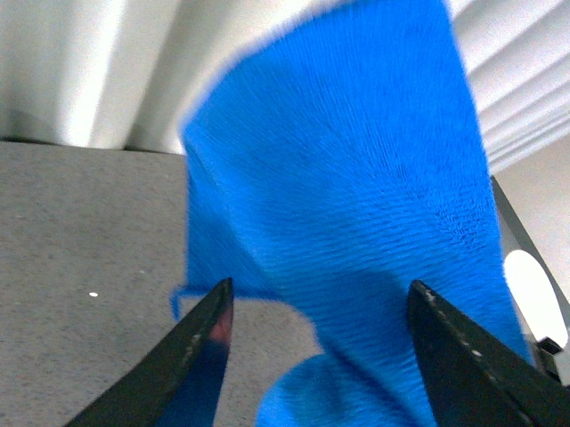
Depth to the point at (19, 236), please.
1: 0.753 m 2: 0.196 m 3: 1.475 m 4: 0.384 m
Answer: 4
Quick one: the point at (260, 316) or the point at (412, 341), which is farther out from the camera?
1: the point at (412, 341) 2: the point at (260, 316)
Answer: 2
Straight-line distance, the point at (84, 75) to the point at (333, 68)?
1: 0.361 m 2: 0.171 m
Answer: 1
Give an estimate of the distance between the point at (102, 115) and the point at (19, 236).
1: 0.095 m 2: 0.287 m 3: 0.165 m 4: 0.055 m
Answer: 3
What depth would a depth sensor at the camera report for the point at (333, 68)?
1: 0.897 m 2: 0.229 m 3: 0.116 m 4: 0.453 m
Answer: 3
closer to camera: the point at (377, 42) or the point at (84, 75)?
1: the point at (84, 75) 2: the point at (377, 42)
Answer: 2
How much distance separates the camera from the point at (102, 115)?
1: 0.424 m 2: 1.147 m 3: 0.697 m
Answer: 1
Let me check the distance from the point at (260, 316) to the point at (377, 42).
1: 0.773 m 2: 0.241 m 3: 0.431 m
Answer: 3
